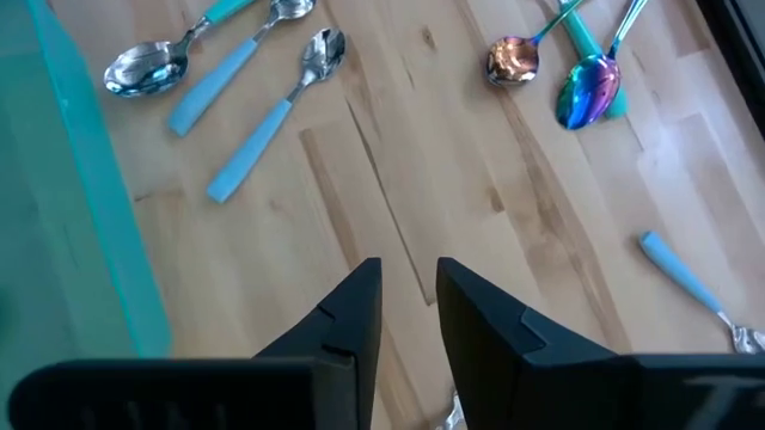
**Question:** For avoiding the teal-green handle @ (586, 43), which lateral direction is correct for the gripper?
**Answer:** Left.

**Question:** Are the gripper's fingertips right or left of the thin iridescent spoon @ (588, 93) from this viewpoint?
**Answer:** Left.

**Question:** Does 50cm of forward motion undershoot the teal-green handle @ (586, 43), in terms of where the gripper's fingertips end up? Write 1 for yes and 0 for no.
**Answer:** 0

